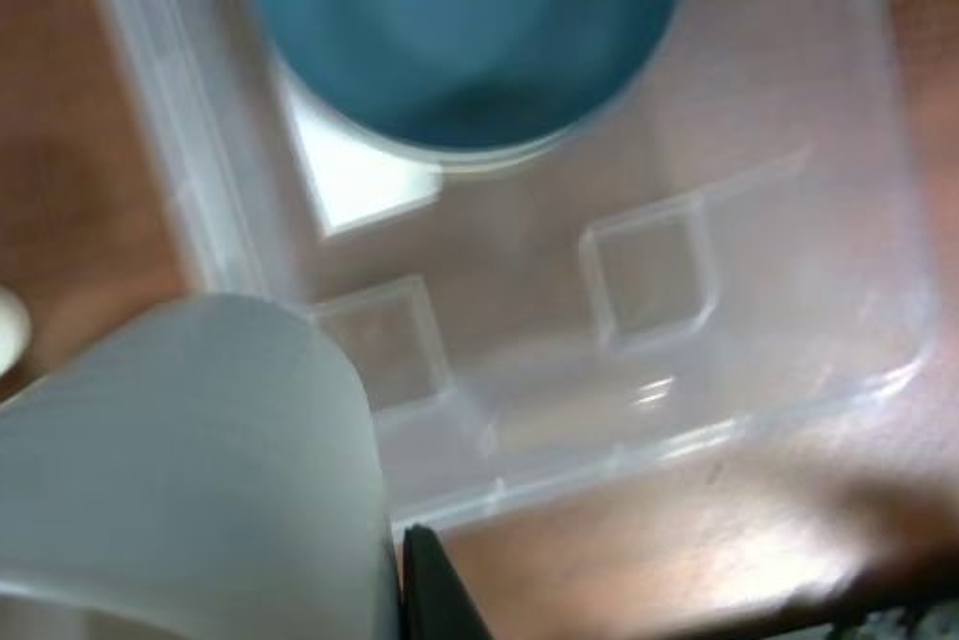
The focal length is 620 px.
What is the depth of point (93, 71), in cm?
35.4
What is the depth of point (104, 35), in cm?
35.1
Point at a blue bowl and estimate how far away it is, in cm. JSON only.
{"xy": [458, 74], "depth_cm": 33.2}
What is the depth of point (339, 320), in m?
0.374
